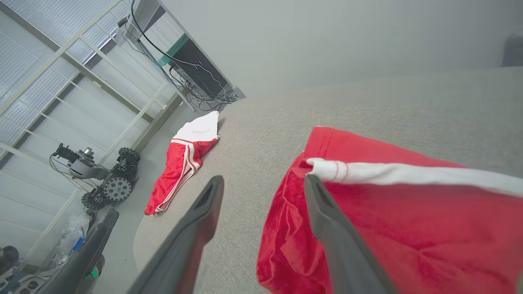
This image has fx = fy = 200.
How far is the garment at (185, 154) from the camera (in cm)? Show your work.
Real size: about 28.0 cm
Opposite edges: (147, 215), (212, 112)
Size in the image = sqrt((212 - 147)^2 + (215 - 112)^2) = 122 px
Depth = focal length * real size / size in the image = 200 * 28.0 / 122 = 45.9 cm
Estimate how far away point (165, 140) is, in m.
2.019
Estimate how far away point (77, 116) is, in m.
1.904
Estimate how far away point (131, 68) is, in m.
2.060
